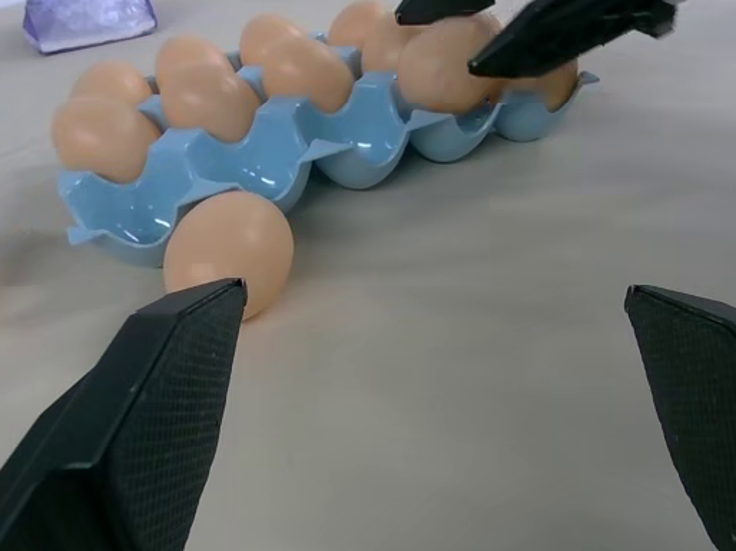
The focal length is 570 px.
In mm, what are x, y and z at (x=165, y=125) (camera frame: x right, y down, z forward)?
(-90, -67, 253)

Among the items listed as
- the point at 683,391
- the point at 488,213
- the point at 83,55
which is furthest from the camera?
the point at 83,55

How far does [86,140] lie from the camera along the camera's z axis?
0.772ft

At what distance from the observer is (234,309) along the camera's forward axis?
9.8 centimetres

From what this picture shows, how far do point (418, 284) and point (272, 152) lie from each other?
0.286ft

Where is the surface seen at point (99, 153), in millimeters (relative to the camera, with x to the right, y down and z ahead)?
(-110, -50, 235)

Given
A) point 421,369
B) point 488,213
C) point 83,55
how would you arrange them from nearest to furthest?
point 421,369, point 488,213, point 83,55

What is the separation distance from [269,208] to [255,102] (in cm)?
8.7

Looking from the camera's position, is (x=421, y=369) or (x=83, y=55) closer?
(x=421, y=369)

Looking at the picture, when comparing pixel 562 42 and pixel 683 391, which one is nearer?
pixel 683 391

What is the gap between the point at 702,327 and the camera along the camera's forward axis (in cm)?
7.7

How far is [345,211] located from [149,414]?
0.642ft

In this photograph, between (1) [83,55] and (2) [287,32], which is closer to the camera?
(2) [287,32]

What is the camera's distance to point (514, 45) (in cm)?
21.6

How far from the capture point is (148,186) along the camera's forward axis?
0.235 meters

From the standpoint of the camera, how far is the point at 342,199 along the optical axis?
264mm

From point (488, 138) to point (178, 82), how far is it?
153 millimetres

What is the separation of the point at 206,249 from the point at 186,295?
0.310 feet

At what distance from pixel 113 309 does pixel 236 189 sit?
6.8 cm

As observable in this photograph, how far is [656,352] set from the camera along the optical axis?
9.0cm

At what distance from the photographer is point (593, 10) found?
211mm

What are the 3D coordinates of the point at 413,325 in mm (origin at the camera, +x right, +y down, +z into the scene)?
(15, 17, 192)

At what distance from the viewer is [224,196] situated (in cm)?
19.2
